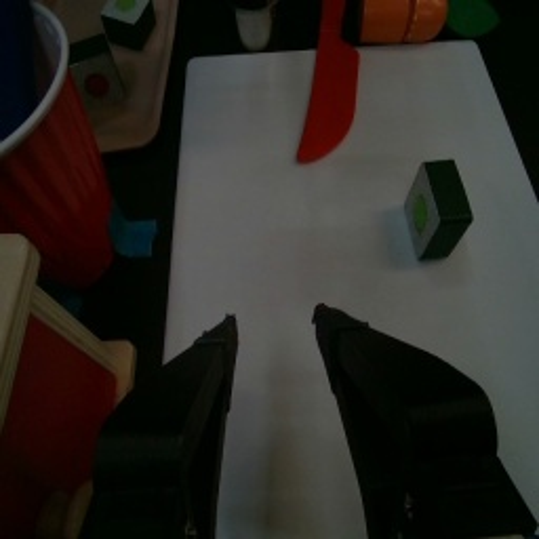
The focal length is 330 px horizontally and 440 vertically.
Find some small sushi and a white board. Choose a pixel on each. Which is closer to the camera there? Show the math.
Small sushi: at (438, 207), depth ≈ 17.9 cm
White board: at (274, 253), depth ≈ 21.3 cm
Comparison: 17.9 < 21.3
Answer: small sushi
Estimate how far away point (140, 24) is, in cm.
27.7
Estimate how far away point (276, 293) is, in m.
0.20
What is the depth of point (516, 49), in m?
0.27
